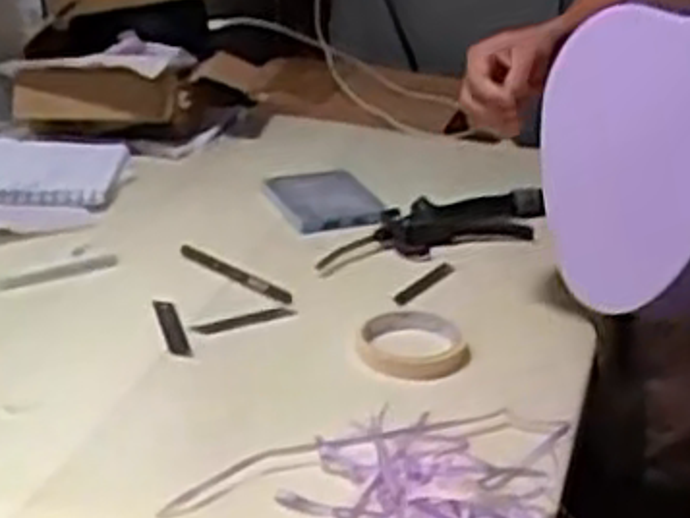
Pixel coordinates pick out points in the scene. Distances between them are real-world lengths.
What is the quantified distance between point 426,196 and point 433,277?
135mm

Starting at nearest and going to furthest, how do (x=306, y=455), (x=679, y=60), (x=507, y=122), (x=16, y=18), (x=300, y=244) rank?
1. (x=679, y=60)
2. (x=306, y=455)
3. (x=507, y=122)
4. (x=300, y=244)
5. (x=16, y=18)

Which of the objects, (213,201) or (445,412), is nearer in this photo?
(445,412)

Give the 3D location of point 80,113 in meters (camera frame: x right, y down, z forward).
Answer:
(-0.271, -0.151, 1.302)

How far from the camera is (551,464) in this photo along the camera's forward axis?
0.849 metres

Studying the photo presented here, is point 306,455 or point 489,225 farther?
point 489,225

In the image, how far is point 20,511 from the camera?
0.807 m

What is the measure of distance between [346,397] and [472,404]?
0.094 m

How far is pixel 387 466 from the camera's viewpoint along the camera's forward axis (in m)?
0.844

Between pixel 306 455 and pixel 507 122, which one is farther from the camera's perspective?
pixel 507 122

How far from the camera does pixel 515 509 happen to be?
0.797m

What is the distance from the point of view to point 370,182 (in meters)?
1.259

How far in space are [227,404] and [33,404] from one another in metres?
0.138

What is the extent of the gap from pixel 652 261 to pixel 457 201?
0.373 meters

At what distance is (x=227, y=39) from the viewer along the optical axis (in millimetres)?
1373

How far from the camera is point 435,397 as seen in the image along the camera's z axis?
0.924 m

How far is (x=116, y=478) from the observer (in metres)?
0.840

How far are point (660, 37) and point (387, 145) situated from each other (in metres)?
0.593

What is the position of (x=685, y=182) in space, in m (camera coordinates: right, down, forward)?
(0.225, -0.050, 0.805)

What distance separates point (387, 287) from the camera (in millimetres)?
1068

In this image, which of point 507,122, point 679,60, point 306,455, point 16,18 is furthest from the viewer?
point 16,18

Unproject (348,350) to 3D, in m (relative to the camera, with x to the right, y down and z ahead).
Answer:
(0.004, 0.072, 0.975)

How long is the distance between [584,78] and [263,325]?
358 millimetres
